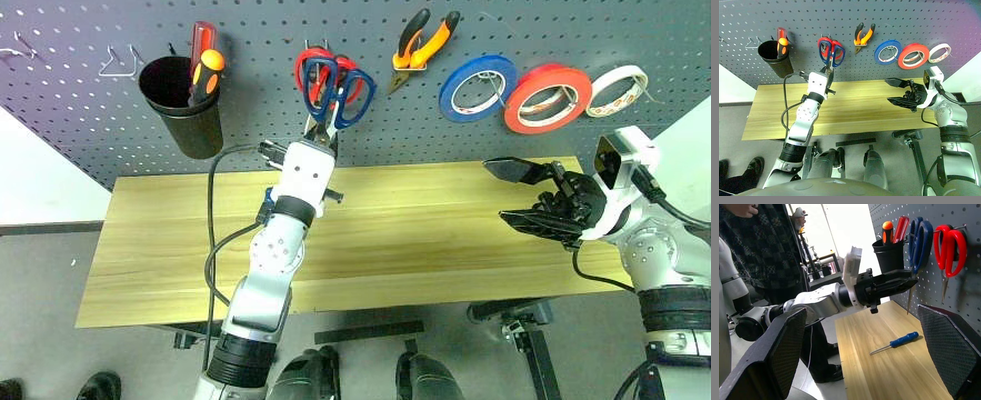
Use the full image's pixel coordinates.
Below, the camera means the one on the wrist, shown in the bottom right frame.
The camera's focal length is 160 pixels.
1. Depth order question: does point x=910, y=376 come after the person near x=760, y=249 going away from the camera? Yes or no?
no
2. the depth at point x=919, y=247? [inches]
10.6 in
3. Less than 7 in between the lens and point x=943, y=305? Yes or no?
no
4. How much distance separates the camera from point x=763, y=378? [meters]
0.058 m
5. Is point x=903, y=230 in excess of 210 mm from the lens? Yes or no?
yes
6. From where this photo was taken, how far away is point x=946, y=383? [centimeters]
7.5 cm
